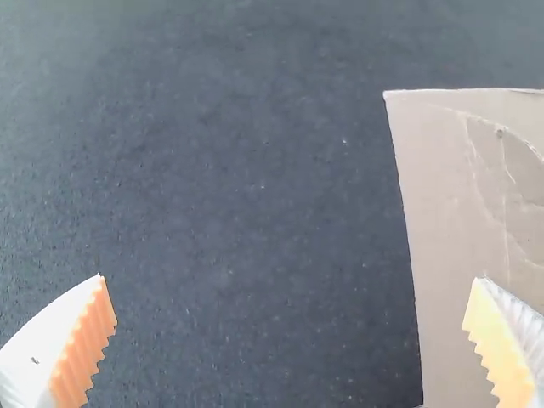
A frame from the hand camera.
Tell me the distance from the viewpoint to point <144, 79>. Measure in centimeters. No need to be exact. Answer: 37 centimetres
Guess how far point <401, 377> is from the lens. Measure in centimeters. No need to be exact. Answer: 26 centimetres
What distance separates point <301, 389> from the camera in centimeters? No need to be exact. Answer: 25 centimetres
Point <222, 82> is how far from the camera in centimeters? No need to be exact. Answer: 37 centimetres
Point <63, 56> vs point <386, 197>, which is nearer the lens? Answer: point <386, 197>
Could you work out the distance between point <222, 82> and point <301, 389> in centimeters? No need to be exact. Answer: 25 centimetres
